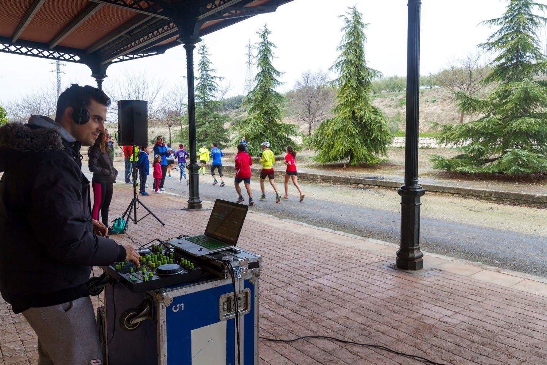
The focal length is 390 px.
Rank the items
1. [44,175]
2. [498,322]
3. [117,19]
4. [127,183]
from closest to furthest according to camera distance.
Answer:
1. [44,175]
2. [498,322]
3. [117,19]
4. [127,183]

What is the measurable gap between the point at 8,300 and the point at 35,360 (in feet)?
5.37

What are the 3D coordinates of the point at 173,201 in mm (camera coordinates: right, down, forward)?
(-2941, 550, 11539)

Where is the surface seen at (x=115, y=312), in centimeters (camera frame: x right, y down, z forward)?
(-98, 81, 245)

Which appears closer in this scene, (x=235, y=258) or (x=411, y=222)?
(x=235, y=258)

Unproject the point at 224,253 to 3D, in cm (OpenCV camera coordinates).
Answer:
(-31, 45, 250)

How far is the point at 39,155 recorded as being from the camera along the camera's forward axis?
69.0 inches

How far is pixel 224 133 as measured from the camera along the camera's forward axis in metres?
32.3

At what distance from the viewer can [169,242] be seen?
278 centimetres

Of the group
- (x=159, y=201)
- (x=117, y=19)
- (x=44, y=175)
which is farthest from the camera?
(x=159, y=201)

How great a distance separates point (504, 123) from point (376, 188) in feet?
20.0

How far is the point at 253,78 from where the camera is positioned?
25.9m

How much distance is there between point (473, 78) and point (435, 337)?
1410 inches

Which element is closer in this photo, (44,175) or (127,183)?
(44,175)

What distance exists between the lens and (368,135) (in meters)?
20.6

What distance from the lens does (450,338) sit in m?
3.55

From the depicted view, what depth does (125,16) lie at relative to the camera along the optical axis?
9.27 metres

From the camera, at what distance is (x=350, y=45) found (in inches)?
783

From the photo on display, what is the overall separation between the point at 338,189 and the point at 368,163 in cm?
683

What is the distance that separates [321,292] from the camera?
4.61m

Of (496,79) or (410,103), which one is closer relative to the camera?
(410,103)

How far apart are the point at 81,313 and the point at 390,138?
19853 mm

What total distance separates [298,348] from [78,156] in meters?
2.38
